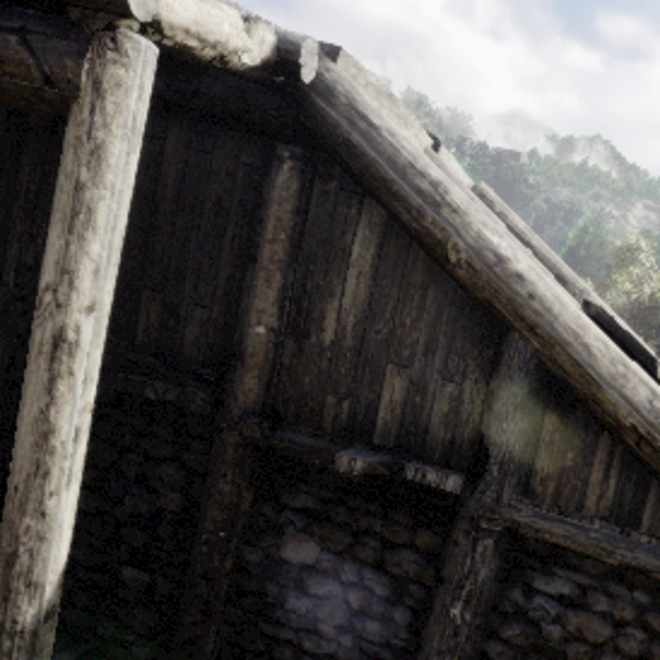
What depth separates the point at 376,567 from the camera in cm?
659

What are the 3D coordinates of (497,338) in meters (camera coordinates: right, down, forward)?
(1.41, 0.09, 6.37)

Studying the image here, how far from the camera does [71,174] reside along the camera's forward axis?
17.2ft

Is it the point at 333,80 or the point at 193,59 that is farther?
the point at 333,80

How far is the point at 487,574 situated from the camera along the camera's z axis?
605 centimetres

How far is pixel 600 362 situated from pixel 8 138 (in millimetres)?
5907

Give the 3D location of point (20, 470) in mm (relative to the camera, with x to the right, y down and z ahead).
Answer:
(-1956, 951, 5237)

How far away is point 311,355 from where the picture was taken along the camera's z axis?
7.00m

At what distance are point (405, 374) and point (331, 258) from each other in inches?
46.8

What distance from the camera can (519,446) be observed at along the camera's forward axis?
6107 millimetres

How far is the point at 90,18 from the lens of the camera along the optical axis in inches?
205

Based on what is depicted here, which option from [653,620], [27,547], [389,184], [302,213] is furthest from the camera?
[302,213]

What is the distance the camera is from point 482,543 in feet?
19.9

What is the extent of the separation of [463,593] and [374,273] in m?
2.82

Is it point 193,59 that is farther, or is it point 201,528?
point 201,528

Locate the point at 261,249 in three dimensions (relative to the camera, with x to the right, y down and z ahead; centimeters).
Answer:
(-53, -63, 711)

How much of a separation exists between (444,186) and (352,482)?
2588 mm

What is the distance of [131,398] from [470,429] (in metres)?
3.29

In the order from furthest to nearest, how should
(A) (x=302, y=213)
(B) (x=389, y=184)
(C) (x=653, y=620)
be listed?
(A) (x=302, y=213), (B) (x=389, y=184), (C) (x=653, y=620)

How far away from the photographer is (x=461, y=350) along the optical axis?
21.3 feet

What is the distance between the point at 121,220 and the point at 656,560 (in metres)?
4.53

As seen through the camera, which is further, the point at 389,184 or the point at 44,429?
the point at 389,184

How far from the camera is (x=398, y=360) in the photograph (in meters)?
6.68
